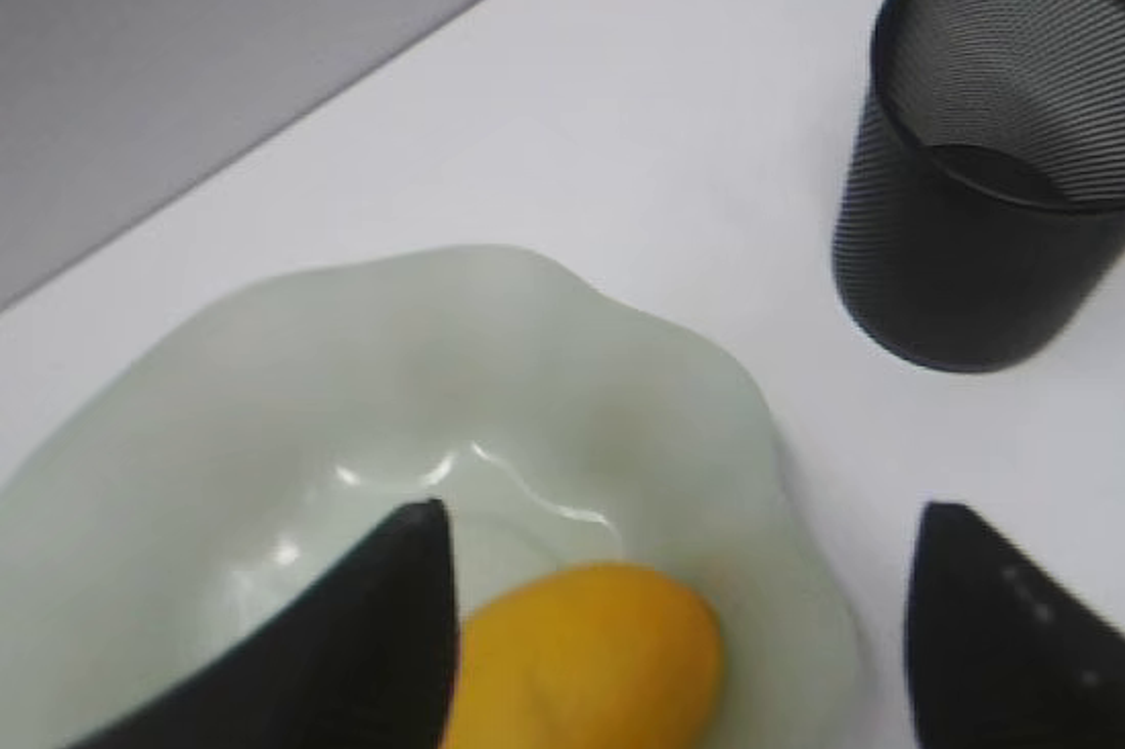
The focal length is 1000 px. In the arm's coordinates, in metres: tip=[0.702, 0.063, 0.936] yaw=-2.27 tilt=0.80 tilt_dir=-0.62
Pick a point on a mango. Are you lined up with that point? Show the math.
Mango: at (583, 690)
Where the gripper would land, going straight down: (707, 669)
Offset right in the image ~ -0.027 m
Offset up in the image ~ -0.005 m
Image right, in the arm's axes = (cos(yaw), sin(yaw)) = (cos(-2.27), sin(-2.27)) = (-0.644, -0.765)
Image up, in the arm's axes = (-sin(yaw), cos(yaw)) = (0.765, -0.644)
Move = offset right * image right + offset up * image up = -0.027 * (-0.644, -0.765) + (-0.005) * (0.765, -0.644) = (0.014, 0.024) m
New position = tip + move = (0.702, 0.063) + (0.014, 0.024) = (0.716, 0.087) m
Length of the move = sqrt(0.014**2 + 0.024**2) = 0.028 m
Lined up (within 0.02 m)? 0.028 >= 0.02, so no
